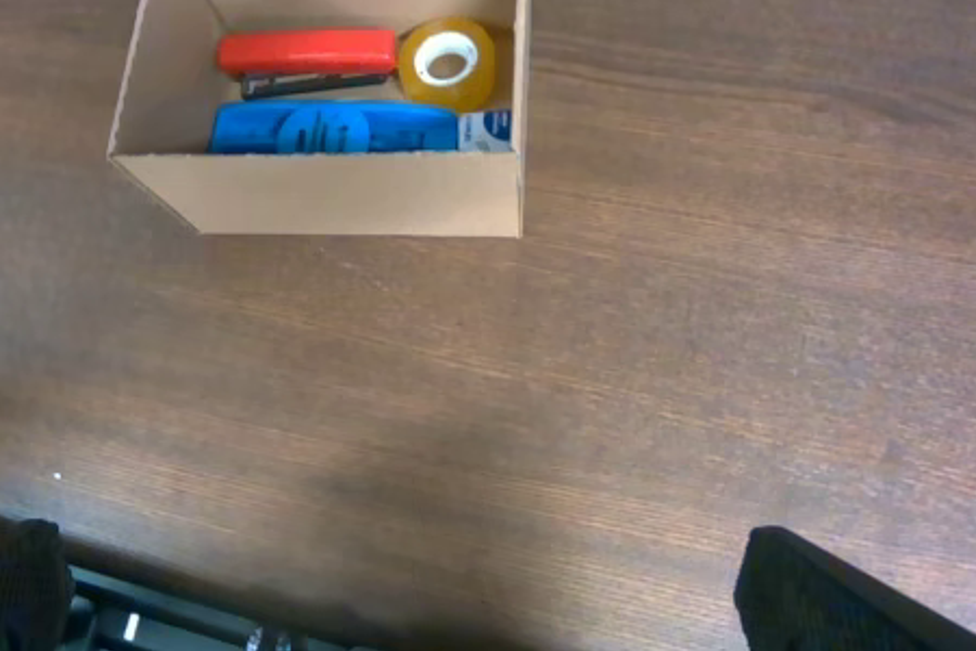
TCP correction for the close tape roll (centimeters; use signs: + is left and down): (-2, -4)
